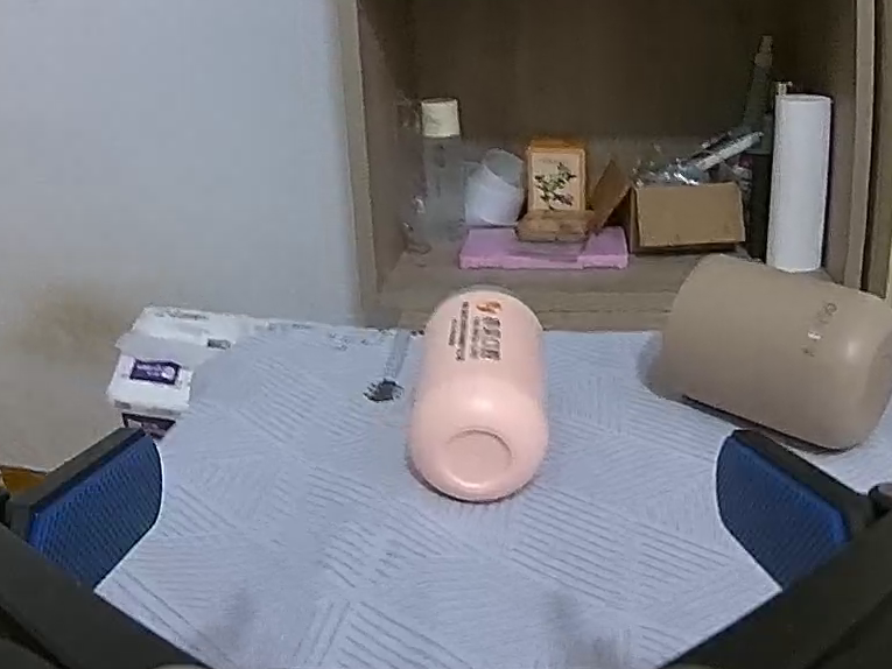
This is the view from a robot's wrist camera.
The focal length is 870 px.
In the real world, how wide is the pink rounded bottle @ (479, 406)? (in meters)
approx. 0.054m
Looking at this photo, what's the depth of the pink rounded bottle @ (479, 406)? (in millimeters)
approx. 346mm
